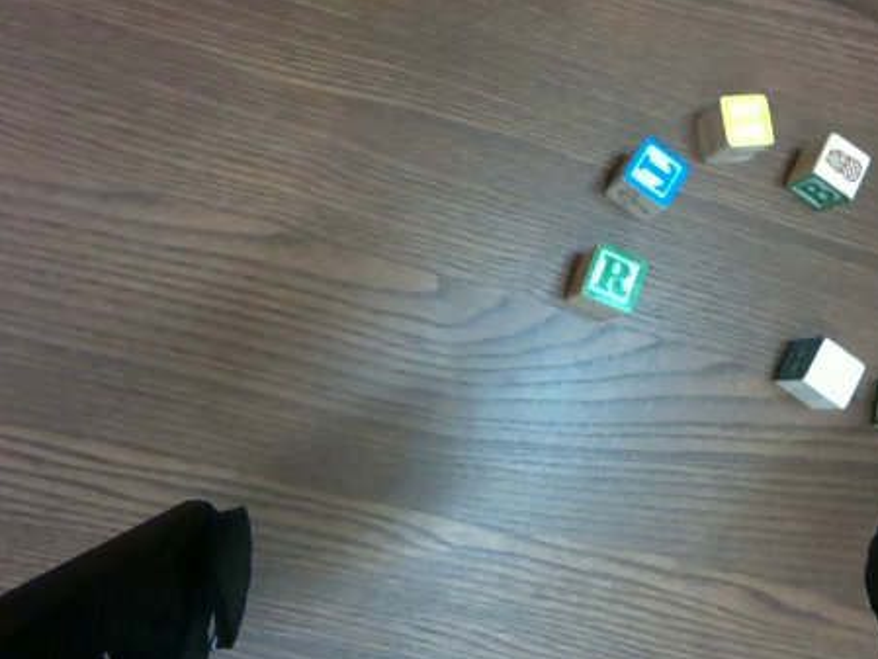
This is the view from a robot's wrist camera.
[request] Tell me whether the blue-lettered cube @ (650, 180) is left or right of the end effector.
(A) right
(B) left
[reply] A
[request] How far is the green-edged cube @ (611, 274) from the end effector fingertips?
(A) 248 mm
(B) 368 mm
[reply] A
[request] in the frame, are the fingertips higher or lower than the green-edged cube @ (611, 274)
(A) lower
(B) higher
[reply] A
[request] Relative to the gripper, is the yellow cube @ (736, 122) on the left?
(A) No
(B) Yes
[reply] A
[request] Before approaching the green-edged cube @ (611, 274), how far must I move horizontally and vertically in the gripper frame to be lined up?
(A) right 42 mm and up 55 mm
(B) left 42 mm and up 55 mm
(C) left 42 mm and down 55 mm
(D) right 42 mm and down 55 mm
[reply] D
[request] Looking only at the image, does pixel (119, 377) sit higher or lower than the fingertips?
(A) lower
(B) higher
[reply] B
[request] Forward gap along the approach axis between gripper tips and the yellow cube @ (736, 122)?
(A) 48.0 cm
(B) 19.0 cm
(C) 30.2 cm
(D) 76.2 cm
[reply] C
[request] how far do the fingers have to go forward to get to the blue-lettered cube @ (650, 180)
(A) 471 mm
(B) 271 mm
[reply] B
